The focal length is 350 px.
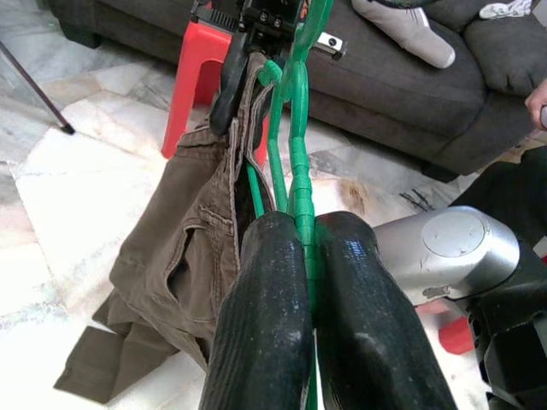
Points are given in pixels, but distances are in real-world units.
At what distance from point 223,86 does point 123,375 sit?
27.75 inches

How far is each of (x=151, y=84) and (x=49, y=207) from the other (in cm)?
67.0

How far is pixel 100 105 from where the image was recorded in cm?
118.2

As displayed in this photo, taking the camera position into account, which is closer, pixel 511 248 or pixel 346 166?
pixel 511 248

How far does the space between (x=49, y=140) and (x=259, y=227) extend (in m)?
1.173

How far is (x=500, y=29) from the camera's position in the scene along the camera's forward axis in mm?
1173

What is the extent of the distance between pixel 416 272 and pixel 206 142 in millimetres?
224

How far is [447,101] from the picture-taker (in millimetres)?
1131

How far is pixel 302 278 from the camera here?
66mm

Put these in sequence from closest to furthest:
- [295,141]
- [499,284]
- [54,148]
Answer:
[295,141]
[499,284]
[54,148]

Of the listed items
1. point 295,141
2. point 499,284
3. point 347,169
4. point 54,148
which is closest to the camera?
point 295,141

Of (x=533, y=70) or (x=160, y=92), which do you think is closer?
(x=533, y=70)

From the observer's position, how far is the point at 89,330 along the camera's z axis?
2.474 ft

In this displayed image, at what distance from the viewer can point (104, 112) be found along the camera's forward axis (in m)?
1.169

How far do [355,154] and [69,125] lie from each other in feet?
3.355

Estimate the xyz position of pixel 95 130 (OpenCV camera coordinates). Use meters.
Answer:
(-0.586, -0.240, 1.107)

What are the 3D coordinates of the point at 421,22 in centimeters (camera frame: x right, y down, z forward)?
(43.4, -54.3, 101.7)

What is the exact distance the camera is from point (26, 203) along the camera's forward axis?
0.881 metres

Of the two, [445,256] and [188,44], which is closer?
[445,256]

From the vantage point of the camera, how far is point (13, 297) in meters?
0.745

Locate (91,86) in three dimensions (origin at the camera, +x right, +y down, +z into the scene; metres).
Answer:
(-0.665, -0.423, 1.224)

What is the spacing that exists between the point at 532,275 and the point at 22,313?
89.8 centimetres

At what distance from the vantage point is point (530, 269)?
285mm
